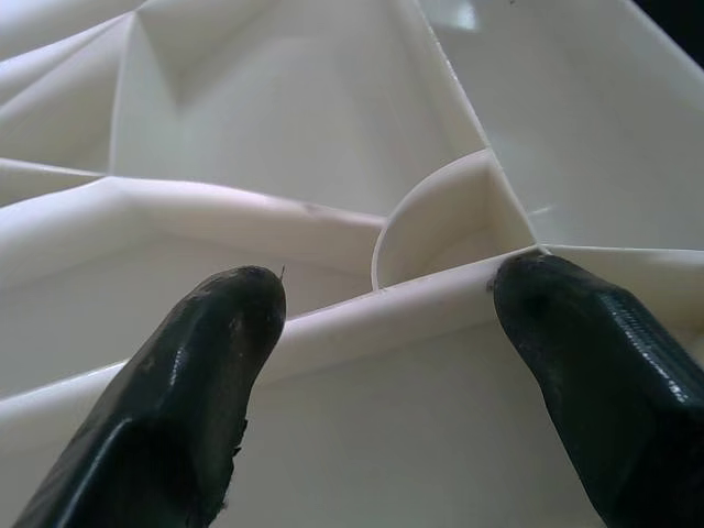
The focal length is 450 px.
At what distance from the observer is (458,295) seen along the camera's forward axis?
9.8cm

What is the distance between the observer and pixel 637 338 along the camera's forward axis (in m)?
0.063

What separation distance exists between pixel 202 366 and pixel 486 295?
59 millimetres

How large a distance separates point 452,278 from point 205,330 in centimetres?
5.3

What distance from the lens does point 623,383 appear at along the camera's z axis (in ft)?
0.202

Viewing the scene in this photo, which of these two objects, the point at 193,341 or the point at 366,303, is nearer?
the point at 193,341

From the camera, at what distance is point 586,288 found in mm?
73

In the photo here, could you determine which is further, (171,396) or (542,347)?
(542,347)

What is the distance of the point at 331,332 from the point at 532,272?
0.043 m

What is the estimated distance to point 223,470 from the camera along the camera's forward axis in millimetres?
70

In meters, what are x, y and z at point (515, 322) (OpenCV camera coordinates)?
(0.032, 0.013, 0.093)

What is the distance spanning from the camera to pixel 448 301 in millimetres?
99

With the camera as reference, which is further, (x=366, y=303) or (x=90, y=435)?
(x=366, y=303)

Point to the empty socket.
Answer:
(440, 231)

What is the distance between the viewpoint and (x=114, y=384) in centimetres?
6.2

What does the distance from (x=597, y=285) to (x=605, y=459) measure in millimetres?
26

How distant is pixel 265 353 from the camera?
0.094 metres

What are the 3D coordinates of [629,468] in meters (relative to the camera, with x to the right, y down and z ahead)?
(0.036, 0.028, 0.061)
